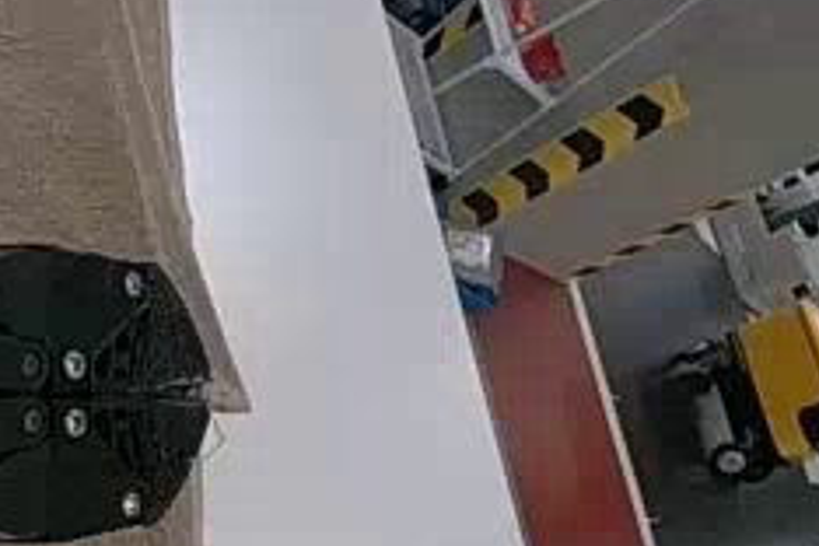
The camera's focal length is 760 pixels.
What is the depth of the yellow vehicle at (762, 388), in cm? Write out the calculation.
Actual size: about 72.3 cm
Edge pixels: (738, 331), (795, 462)
Size in the image = sqrt((795 - 738)^2 + (462 - 331)^2) = 143 px
Depth = focal length * actual size / size in the image = 760 * 72.3 / 143 = 384.3 cm
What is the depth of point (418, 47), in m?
2.548
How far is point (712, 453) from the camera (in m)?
3.834
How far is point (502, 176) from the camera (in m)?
2.354
